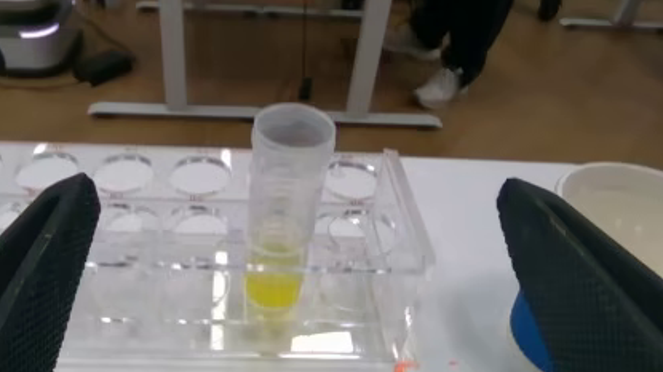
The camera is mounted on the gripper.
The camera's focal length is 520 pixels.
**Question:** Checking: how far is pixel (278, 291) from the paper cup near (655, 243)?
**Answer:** 16.9cm

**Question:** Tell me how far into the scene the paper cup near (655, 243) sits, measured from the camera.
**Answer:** 24.8cm

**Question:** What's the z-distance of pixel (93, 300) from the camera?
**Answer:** 25.3cm

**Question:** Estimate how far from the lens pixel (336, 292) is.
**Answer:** 26.9cm

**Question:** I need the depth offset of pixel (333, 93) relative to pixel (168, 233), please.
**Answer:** 173.0cm

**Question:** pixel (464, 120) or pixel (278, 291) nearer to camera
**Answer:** pixel (278, 291)

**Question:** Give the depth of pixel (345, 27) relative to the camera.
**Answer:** 243.4cm

